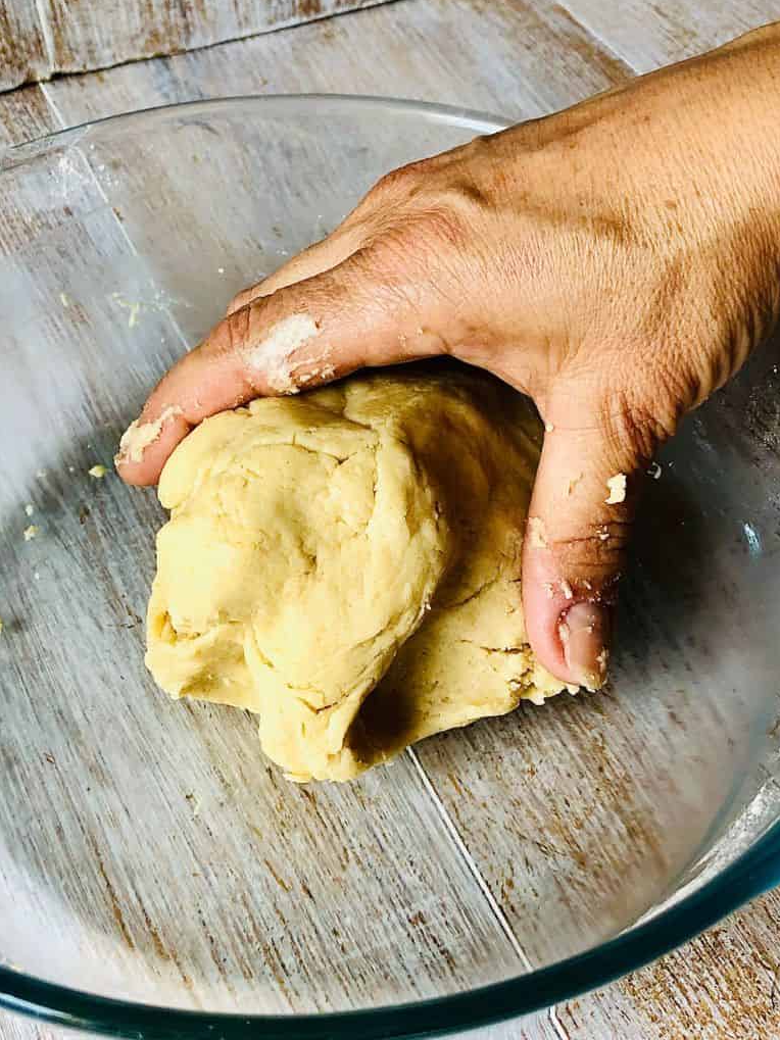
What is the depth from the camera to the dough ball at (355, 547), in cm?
33.2
